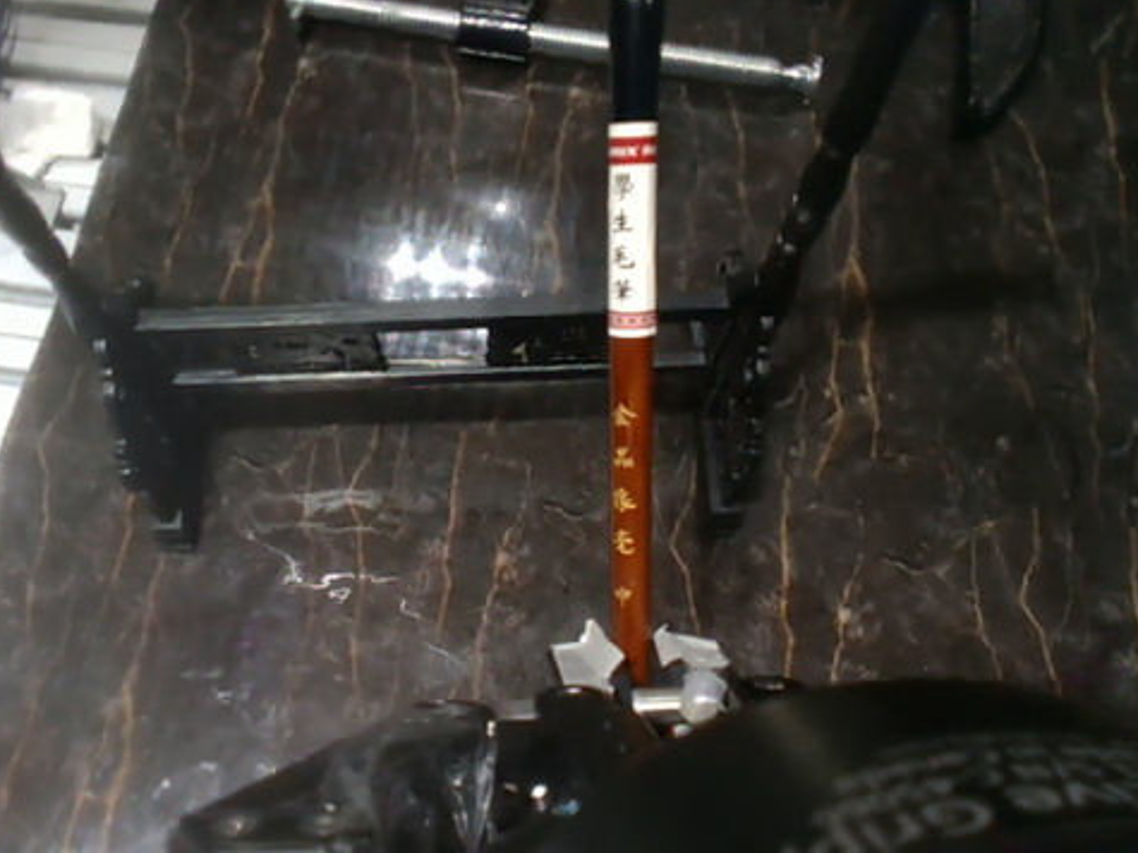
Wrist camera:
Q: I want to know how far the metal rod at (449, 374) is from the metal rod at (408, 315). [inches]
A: 2.1
